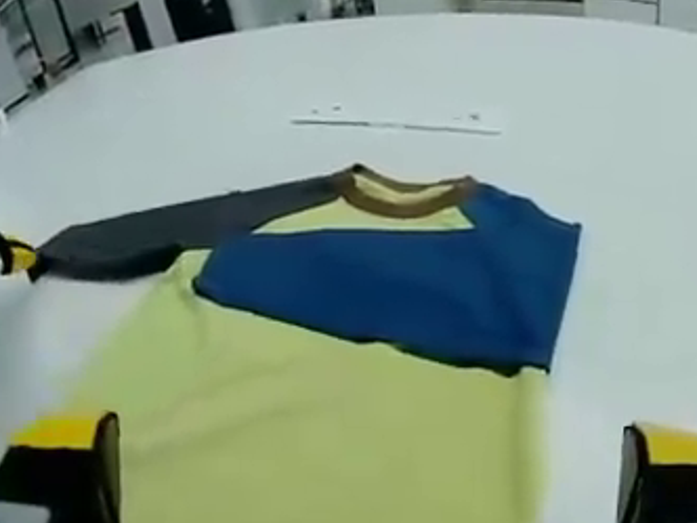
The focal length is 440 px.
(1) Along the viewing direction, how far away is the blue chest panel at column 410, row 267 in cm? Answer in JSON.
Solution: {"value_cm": 34.6}
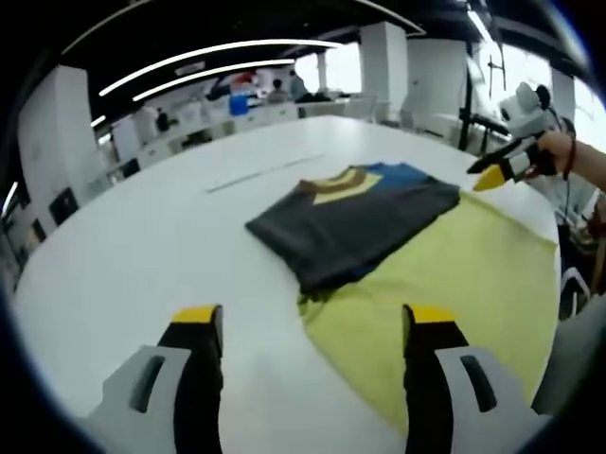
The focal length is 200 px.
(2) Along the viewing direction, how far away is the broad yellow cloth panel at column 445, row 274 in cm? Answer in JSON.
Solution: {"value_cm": 16.8}
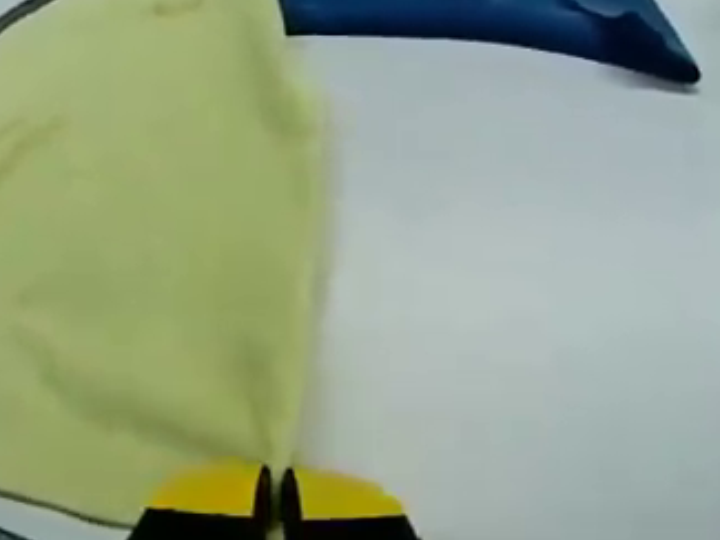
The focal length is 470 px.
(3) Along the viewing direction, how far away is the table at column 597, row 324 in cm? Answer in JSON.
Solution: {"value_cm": 13.6}
